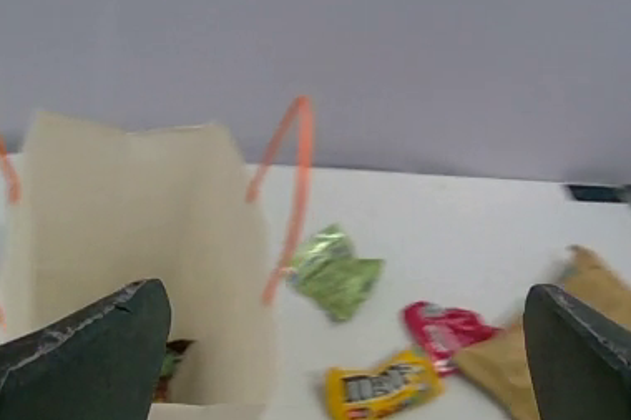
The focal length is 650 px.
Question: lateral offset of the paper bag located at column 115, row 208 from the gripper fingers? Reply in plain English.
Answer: Roughly 166 millimetres to the left for the paper bag located at column 115, row 208.

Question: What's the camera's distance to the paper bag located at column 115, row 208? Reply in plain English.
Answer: Its depth is about 442 millimetres.

